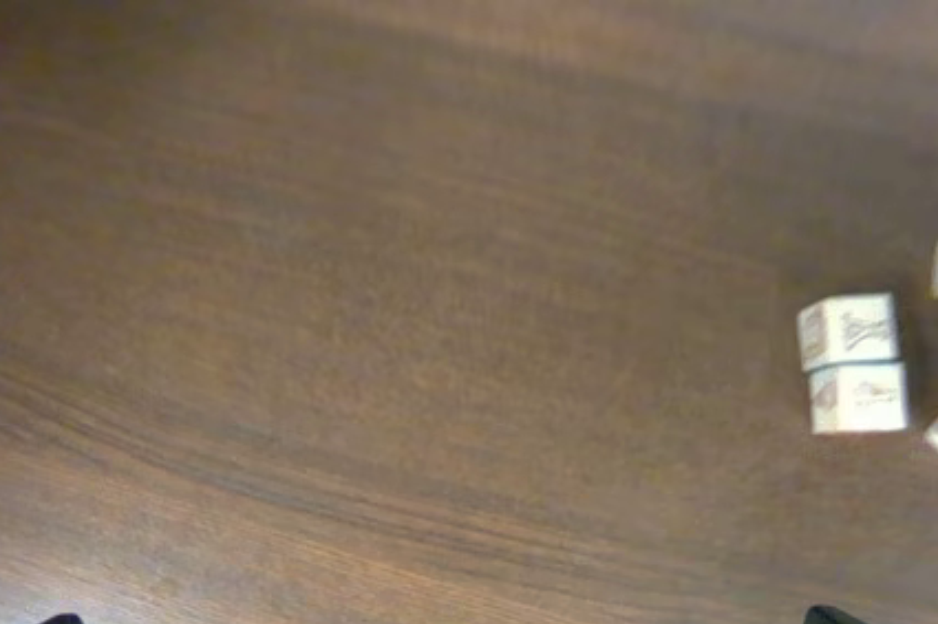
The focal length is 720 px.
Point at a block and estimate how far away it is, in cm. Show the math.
Position in the image: (857, 389)
Edges: (857, 364), (859, 430)
Size in the image = √((859 − 857)² + (430 − 364)²) = 66 px
Actual size ≈ 3.0 cm
Depth = focal length × actual size / size in the image = 720 × 3.0 / 66 = 32.7 cm
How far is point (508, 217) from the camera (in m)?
0.38
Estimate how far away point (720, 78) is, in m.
0.38
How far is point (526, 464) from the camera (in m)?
0.36
